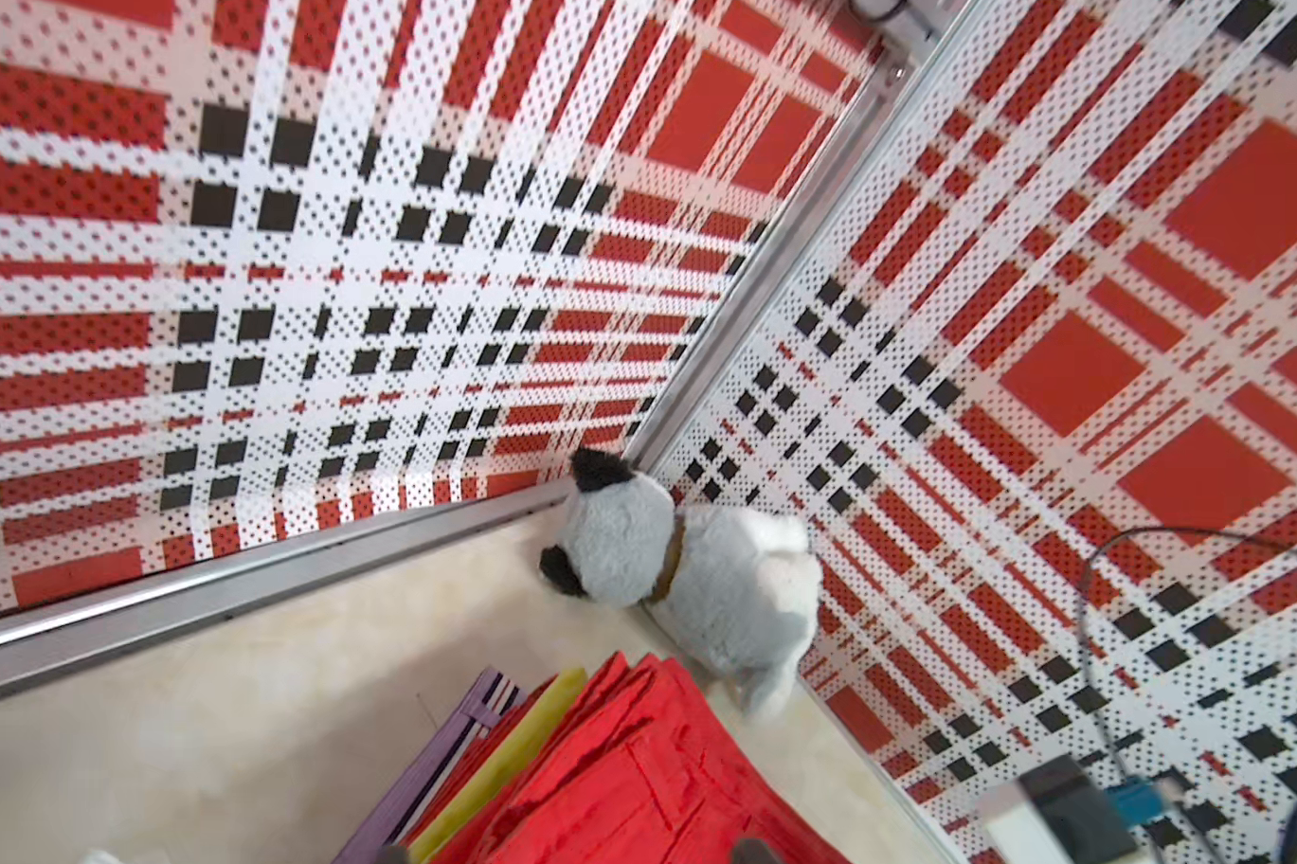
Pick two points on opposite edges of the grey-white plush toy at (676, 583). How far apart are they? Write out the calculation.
Physical span ≈ 22.2 cm
Endpoints: (558, 543), (813, 630)
Span in the image = √((813 - 558)² + (630 - 543)²) = 269 px
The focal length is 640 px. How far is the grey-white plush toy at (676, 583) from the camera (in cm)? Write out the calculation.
Distance from the camera = focal length × physical span / span in the image = 640 × 22.2 / 269 = 52.8 cm
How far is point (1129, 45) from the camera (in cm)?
44.7
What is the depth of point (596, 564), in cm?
54.5
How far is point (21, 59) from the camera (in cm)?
21.7
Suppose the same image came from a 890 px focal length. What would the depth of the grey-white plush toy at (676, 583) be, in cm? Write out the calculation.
Distance from the camera = focal length × physical span / span in the image = 890 × 22.2 / 269 = 73.4 cm
